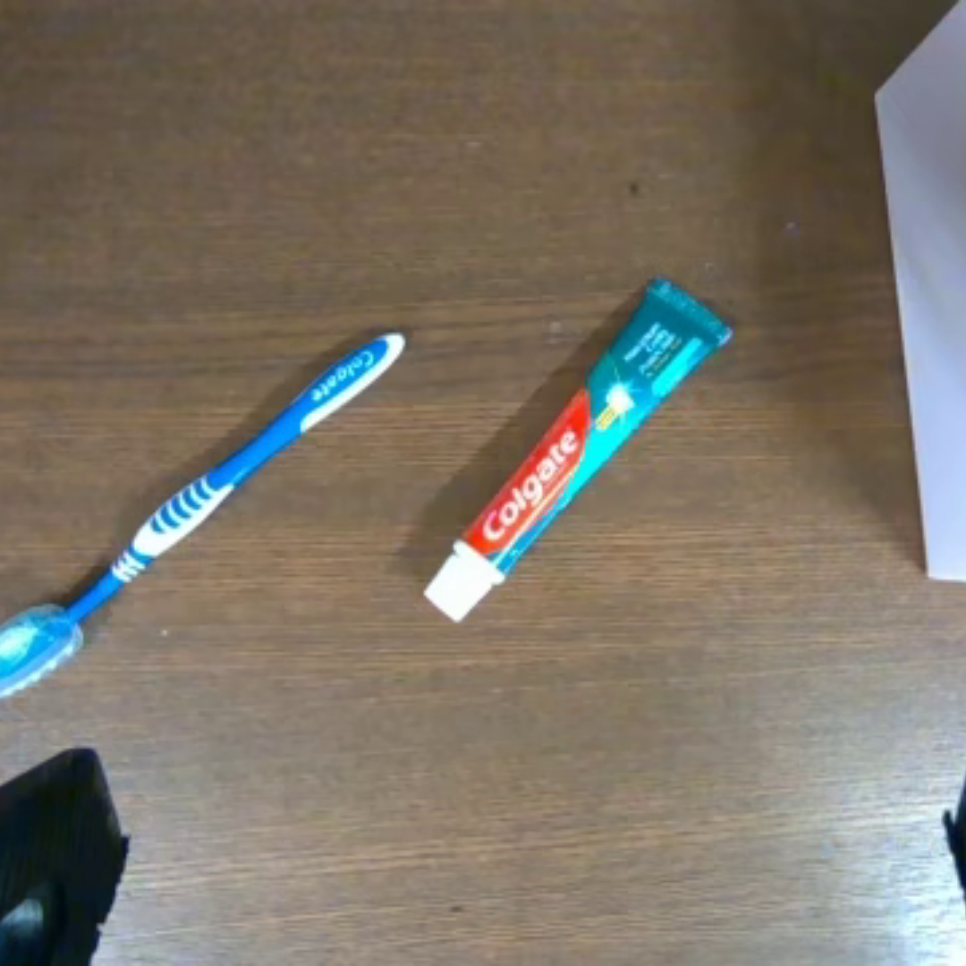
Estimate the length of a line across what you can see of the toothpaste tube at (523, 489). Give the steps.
Real span ≈ 14.4 cm
Opposite edges: (427, 593), (698, 303)
Span in pixels = √((698 - 427)² + (593 - 303)²) = 397 px
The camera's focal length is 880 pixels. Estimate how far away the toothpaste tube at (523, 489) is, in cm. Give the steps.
Depth = focal length · real span / span in pixels = 880 · 14.4 / 397 = 31.9 cm
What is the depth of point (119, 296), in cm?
31.4
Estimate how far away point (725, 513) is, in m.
0.325
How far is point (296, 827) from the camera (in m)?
0.308
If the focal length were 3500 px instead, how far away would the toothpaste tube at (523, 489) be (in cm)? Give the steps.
Depth = focal length · real span / span in pixels = 3500 · 14.4 / 397 = 127.0 cm
